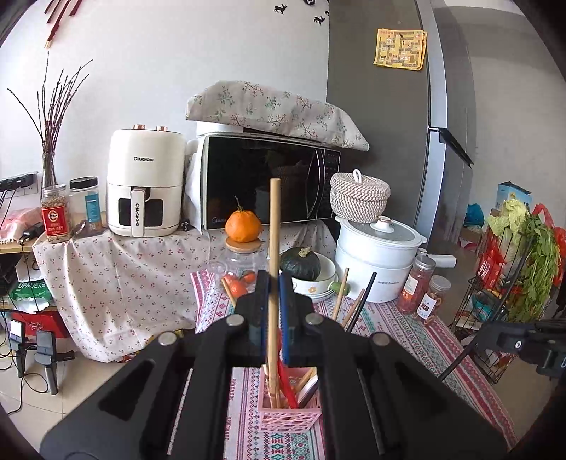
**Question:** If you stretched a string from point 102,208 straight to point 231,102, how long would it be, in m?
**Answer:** 0.457

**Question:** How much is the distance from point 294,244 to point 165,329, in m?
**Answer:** 0.499

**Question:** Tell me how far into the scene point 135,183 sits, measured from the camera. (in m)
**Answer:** 0.458

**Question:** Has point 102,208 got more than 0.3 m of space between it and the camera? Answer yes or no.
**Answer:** yes

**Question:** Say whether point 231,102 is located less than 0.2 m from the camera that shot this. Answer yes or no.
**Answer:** no

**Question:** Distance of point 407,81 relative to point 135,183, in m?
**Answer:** 0.926

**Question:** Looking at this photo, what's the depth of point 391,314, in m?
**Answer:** 0.446

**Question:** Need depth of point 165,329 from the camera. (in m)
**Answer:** 0.522

